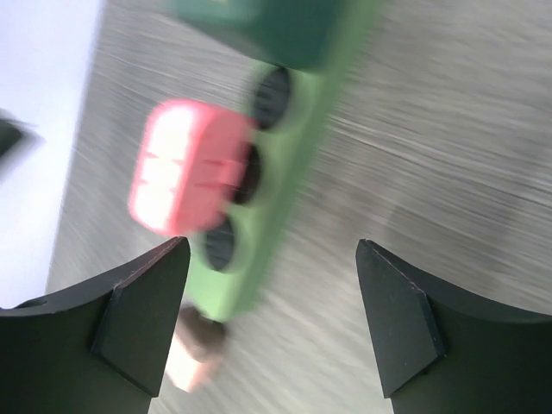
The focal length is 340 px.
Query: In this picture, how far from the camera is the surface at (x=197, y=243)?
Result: 214 mm
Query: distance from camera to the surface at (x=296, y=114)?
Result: 172 mm
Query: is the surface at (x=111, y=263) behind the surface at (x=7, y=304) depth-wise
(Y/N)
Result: N
